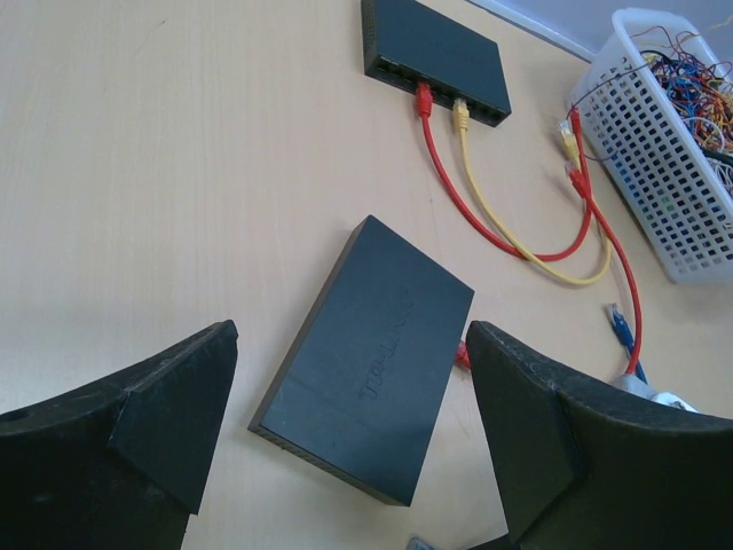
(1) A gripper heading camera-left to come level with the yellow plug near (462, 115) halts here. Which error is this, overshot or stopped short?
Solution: overshot
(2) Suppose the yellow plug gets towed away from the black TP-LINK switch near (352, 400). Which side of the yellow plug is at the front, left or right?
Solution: right
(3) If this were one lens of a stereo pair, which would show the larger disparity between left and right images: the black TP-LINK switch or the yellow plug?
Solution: the black TP-LINK switch
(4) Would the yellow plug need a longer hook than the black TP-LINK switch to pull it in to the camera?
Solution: yes
